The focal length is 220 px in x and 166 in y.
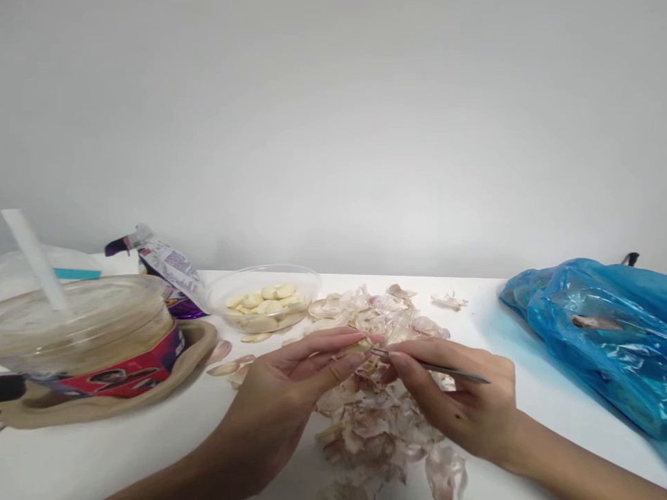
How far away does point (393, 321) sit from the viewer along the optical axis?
0.968 feet

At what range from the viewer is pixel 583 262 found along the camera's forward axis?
279 millimetres

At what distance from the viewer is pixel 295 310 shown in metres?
0.302

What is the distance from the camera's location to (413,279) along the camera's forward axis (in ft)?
1.452

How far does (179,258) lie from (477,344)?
0.452m

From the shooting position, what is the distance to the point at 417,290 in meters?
0.390

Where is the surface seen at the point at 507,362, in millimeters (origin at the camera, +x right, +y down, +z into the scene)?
(112, 99, 119)

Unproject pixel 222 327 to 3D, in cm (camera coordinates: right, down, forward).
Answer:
(-13.7, 13.5, 34.0)

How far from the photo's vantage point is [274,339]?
12.16 inches

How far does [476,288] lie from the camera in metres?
0.393

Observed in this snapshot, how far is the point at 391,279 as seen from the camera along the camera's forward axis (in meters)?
0.441

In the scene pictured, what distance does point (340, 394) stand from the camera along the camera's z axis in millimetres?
223

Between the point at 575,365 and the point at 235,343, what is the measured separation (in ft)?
1.344

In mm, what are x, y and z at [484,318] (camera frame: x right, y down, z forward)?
(246, 153, 312)
